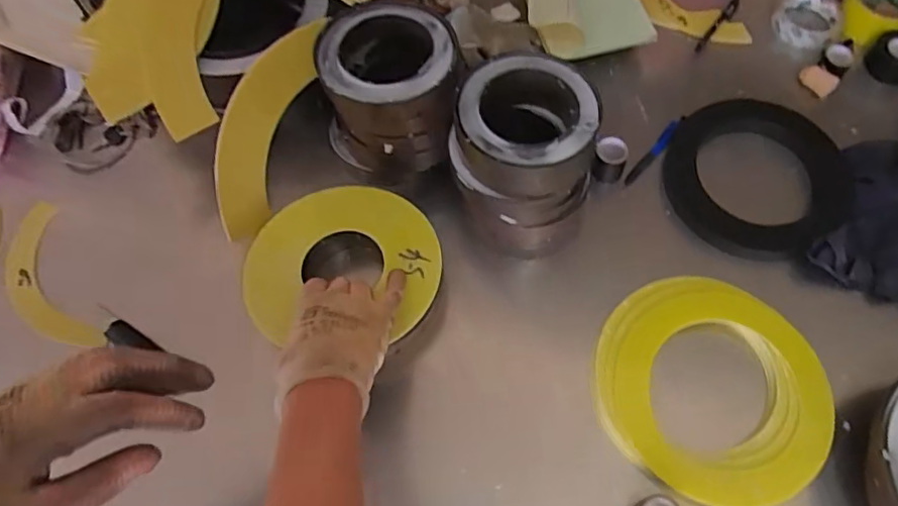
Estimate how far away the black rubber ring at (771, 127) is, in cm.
68.5
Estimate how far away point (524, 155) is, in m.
0.536
